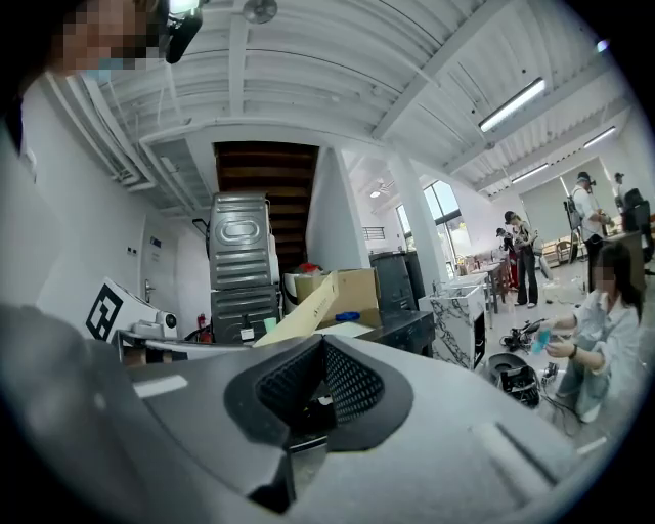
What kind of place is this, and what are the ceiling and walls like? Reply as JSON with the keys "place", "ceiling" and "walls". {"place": "indoor workshop or studio space", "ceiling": "white with exposed beams and strip lights", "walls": "white"}
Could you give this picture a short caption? People at work in a bright white workshop
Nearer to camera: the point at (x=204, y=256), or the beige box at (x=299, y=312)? beige box at (x=299, y=312)
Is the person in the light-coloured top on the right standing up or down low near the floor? Down low near the floor
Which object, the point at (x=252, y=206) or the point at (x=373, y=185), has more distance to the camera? point at (x=373, y=185)
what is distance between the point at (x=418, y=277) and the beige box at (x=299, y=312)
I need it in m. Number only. 2.06
